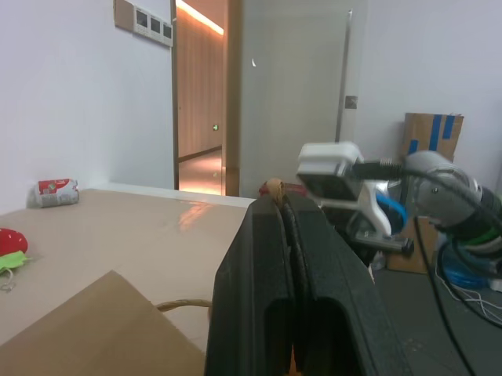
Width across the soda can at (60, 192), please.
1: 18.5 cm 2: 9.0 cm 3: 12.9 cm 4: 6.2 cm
4: 6.2 cm
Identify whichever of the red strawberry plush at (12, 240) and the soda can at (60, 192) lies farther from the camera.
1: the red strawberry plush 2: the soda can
2: the soda can
